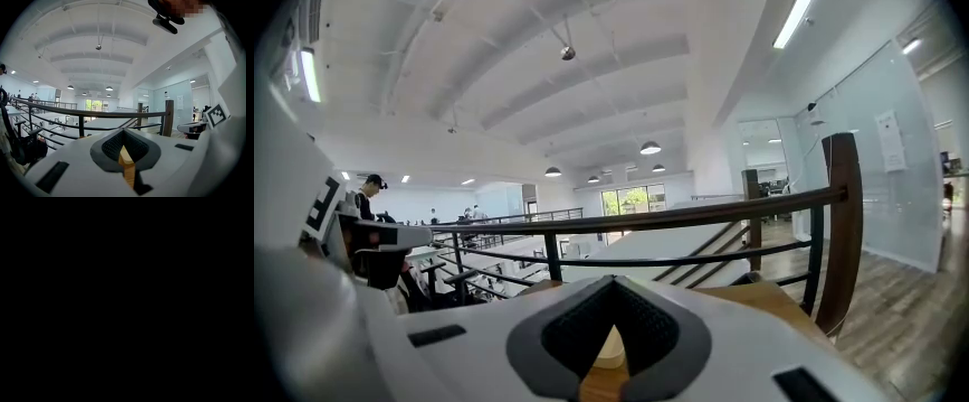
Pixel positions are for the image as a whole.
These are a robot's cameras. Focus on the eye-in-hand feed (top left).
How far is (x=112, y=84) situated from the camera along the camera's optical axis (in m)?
6.22

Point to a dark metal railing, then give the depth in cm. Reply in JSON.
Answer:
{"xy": [95, 113], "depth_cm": 69.4}

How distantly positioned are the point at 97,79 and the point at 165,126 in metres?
6.17

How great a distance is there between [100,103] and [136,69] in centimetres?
451.0

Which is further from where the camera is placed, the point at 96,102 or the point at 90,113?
the point at 96,102

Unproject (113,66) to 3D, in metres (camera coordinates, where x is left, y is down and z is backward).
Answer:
(0.677, -2.471, -4.008)

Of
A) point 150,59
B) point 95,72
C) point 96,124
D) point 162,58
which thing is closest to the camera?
point 162,58

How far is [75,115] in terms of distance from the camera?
0.62 m

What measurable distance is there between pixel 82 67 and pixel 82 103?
357.7 cm

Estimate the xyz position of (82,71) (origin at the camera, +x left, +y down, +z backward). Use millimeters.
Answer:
(3370, -2373, -4038)

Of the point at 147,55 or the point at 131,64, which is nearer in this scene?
the point at 147,55

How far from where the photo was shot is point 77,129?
1941 millimetres

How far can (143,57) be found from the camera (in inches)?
87.65

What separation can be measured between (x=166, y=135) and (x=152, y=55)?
244.8cm

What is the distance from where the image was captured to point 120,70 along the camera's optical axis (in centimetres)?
446.1

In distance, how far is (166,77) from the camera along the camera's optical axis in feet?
10.01

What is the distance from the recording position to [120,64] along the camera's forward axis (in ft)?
12.37

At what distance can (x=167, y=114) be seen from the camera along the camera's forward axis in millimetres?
1037
